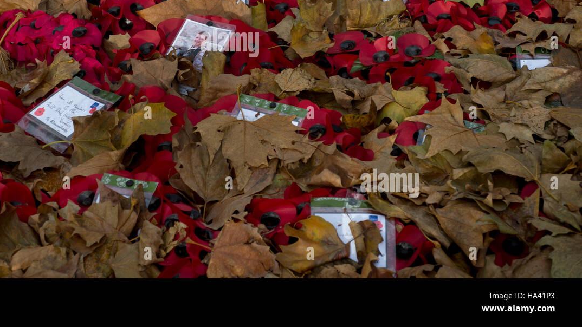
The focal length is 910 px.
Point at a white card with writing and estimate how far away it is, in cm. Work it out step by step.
Position in the image: (65, 110)
Edges: (27, 113), (101, 101)
Size in the image = sqrt((101 - 27)**2 + (113 - 101)**2) = 75 px
True size ~ 11.6 cm
Depth = focal length * true size / size in the image = 910 * 11.6 / 75 = 140.7 cm
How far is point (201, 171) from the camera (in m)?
1.299
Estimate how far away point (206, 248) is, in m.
1.207
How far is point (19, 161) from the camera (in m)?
1.332
